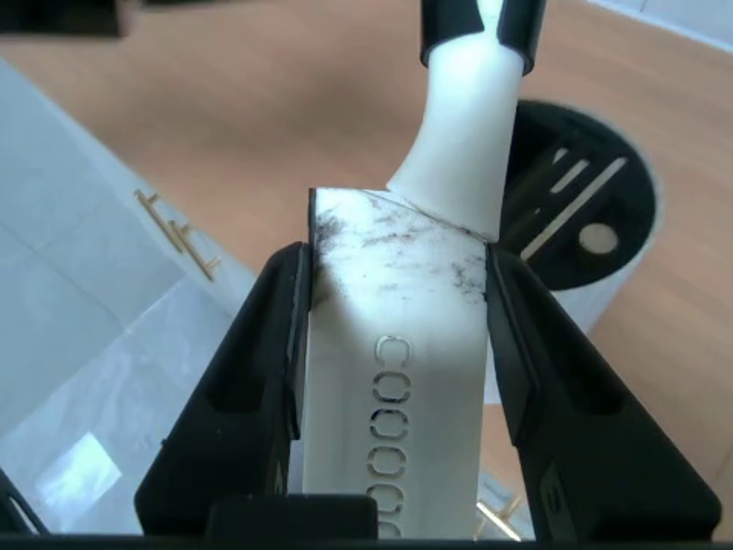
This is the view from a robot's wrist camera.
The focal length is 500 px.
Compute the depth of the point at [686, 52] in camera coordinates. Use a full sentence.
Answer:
The z-distance from the camera to the point at [686, 52] is 65 centimeters.
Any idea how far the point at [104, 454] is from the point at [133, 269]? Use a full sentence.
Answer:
The distance of the point at [104, 454] from the point at [133, 269] is about 53 centimeters.
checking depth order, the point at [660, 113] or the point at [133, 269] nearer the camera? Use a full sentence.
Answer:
Looking at the point at [660, 113] and the point at [133, 269], the camera sits closer to the point at [660, 113].
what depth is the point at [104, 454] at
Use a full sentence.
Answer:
The z-distance from the camera to the point at [104, 454] is 138 centimeters.
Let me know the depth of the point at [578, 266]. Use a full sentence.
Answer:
The camera sees the point at [578, 266] at a depth of 28 centimeters.
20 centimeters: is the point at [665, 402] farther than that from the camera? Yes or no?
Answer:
yes
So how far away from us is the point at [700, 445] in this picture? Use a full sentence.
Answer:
The camera's distance to the point at [700, 445] comes out to 40 centimeters.
